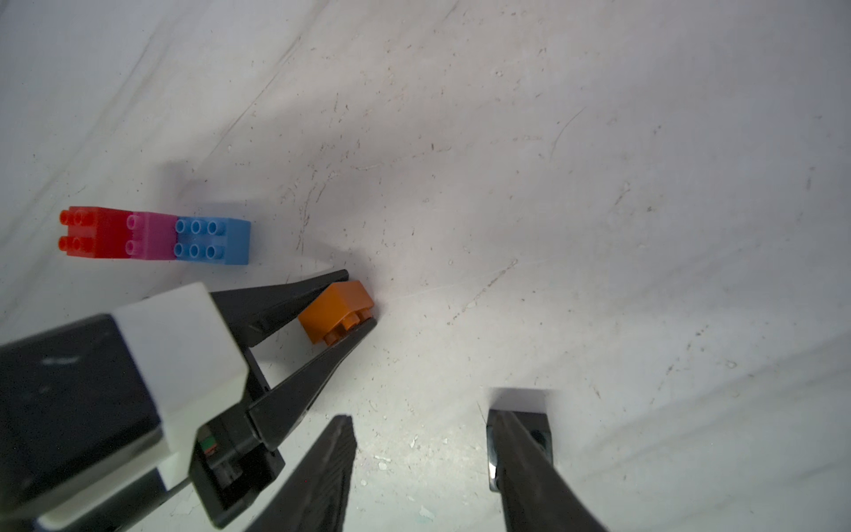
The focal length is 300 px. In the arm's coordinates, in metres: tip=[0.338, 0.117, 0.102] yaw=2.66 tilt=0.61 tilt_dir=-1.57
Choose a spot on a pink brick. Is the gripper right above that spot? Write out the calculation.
Pink brick: at (152, 242)
Going straight down, the gripper lands at: (466, 361)
Error right in the image ≈ -0.215 m
Error up in the image ≈ 0.067 m
Image right, in the arm's axes = (cos(yaw), sin(yaw)) = (cos(2.66), sin(2.66)) = (-0.886, 0.463)
Image up, in the arm's axes = (-sin(yaw), cos(yaw)) = (-0.463, -0.886)
Move = error right · image right + error up · image up = -0.215 · (-0.886, 0.463) + 0.067 · (-0.463, -0.886) = (0.159, -0.159) m
Target = tip + move = (0.338, 0.117) + (0.159, -0.159) = (0.497, -0.042) m
Distance to move = √(0.159² + (-0.159)²) = 0.225 m
Lined up (within 0.02 m)? 0.225 ≥ 0.02, so no
